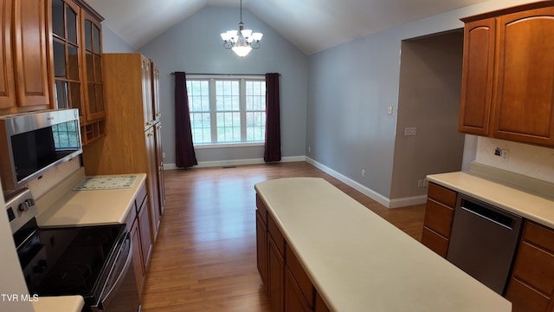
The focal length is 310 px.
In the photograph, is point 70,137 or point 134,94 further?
point 134,94

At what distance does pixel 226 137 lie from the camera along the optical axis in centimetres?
739

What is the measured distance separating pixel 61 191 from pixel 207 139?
16.0 ft

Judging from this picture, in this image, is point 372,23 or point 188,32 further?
point 188,32

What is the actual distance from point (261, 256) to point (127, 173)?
63.0 inches

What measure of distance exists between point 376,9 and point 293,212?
3250mm

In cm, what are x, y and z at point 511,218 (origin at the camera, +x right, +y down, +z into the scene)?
(166, 45, 218)

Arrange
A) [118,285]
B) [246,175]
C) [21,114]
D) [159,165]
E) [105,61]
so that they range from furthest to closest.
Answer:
[246,175] → [159,165] → [105,61] → [118,285] → [21,114]

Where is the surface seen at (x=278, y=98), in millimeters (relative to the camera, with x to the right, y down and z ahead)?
(30, -1351, 7199)

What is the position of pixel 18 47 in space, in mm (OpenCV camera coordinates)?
(-1109, -466, 1317)

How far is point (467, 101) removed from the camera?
276 cm

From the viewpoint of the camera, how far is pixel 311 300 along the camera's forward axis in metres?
1.40

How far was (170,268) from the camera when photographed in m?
3.05

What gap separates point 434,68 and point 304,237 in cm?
379

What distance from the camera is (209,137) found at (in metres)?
7.26

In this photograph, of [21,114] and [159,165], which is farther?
[159,165]

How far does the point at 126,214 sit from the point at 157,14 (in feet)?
12.5

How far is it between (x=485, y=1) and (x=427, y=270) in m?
2.90

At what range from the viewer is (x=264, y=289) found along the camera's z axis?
264 cm

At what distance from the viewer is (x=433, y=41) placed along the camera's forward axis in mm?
4250

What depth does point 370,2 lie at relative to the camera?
12.7 feet

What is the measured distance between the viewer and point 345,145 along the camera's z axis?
5.74 meters

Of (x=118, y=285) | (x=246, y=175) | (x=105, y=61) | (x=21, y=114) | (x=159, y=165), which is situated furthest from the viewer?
(x=246, y=175)
